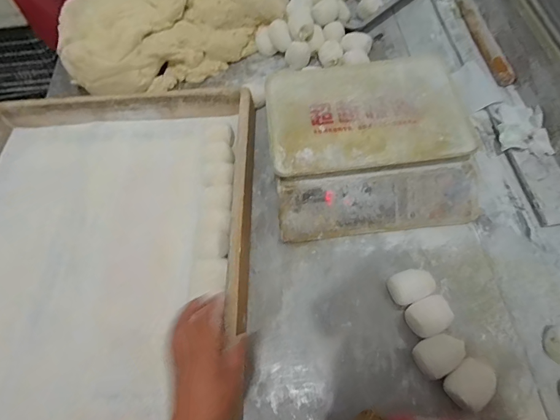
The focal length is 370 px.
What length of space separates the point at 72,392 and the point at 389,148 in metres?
0.610

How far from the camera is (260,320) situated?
0.581 metres

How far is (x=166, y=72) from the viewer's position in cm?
84.3

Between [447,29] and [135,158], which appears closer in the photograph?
[135,158]

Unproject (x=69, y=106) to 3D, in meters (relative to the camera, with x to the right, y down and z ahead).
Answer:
(-0.438, -0.215, 0.775)

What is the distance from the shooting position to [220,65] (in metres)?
0.851

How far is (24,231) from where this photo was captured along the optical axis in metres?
0.678

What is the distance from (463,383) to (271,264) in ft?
1.072

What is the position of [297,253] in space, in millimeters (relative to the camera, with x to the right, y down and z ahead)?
(30, 73, 623)

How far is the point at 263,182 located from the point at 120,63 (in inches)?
16.25

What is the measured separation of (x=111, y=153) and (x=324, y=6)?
1.828 feet

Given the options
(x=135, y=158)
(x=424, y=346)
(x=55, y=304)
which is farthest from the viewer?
(x=135, y=158)

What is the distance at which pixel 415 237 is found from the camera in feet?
2.005

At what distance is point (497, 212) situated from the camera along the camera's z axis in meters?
0.633

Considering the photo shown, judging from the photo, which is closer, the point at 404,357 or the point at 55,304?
the point at 404,357

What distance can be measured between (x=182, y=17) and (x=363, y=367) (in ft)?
2.510

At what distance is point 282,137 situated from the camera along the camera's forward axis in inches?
24.52

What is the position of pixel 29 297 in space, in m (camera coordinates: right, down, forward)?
(-0.414, 0.144, 0.618)

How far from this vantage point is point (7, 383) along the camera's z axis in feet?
1.842

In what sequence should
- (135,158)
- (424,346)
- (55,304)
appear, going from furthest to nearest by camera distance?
(135,158) > (55,304) > (424,346)

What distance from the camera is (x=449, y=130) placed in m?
0.601

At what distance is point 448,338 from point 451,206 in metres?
0.215

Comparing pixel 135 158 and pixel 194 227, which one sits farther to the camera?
pixel 135 158
